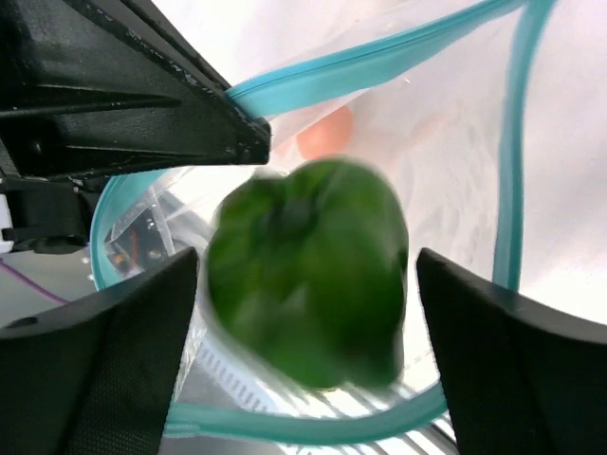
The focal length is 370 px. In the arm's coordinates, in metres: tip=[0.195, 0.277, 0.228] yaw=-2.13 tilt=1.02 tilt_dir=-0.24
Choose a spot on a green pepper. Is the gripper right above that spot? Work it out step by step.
Green pepper: pixel (307, 275)
Where the gripper would land: (304, 271)
Error right in the image ≈ 0.009 m
Error up in the image ≈ 0.000 m
Image right, in the arm's axes = (cos(yaw), sin(yaw)) = (cos(-2.13), sin(-2.13)) = (-0.531, -0.848)
Image up, in the arm's axes = (-sin(yaw), cos(yaw)) = (0.848, -0.531)
Move = error right × image right + error up × image up = 0.009 × (-0.531, -0.848) + 0.000 × (0.848, -0.531) = (-0.005, -0.008) m
Target = tip + move = (0.195, 0.277) + (-0.005, -0.008) = (0.190, 0.269) m
Distance to move = √((-0.005)² + (-0.008)²) = 0.009 m
Lined up (within 0.02 m)? 0.009 < 0.02, so yes
